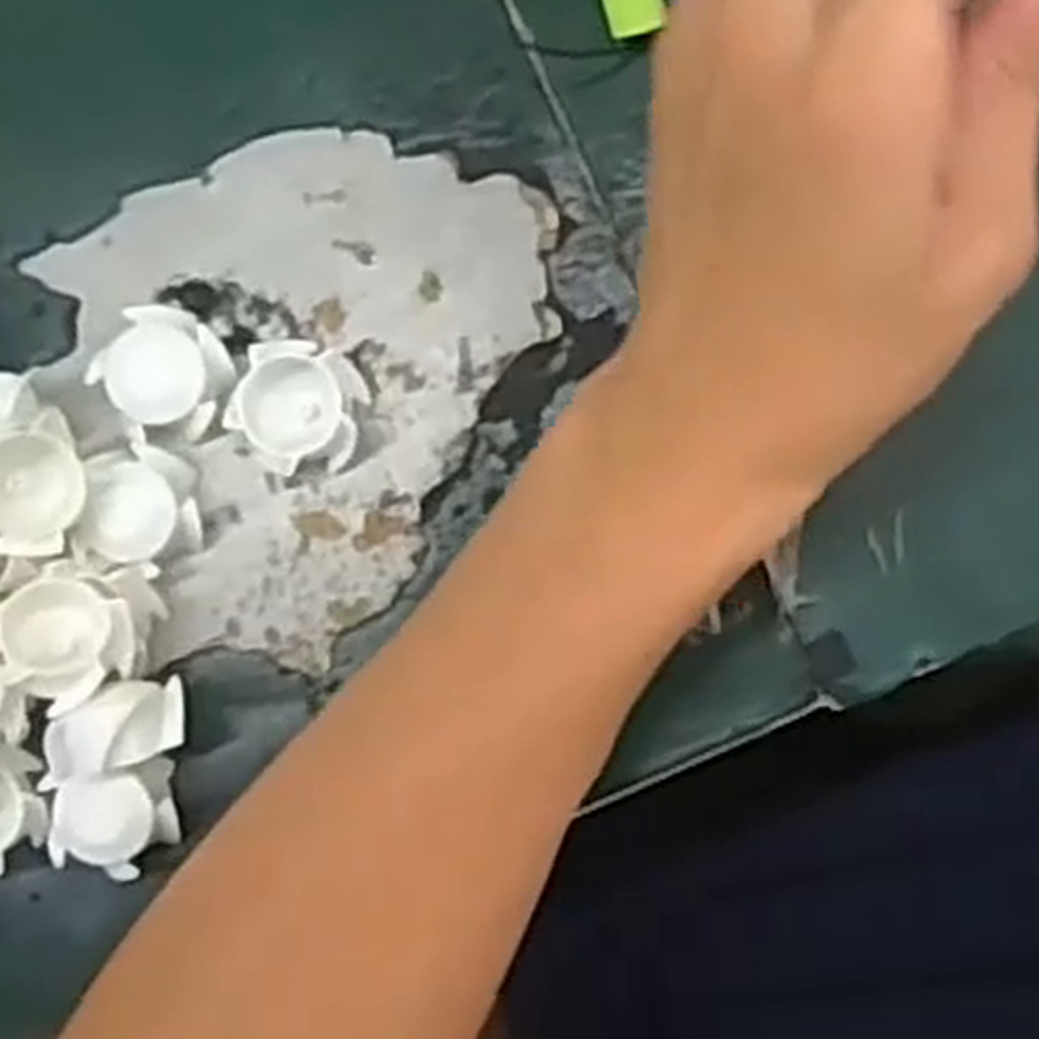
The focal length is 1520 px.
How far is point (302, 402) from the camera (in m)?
0.362
